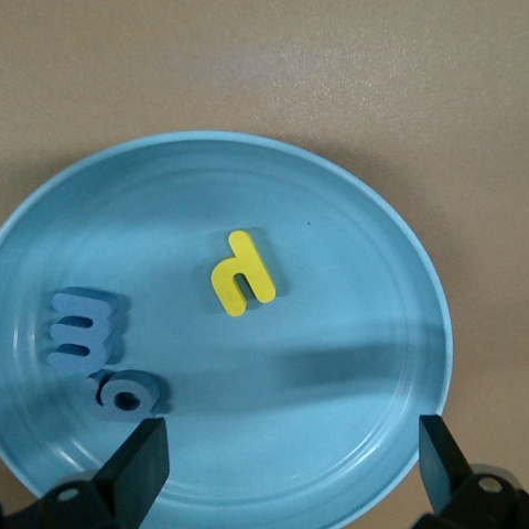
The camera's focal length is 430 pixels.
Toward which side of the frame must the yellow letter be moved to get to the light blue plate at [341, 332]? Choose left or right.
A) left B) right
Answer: B
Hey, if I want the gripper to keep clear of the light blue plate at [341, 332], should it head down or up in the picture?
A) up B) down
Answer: B
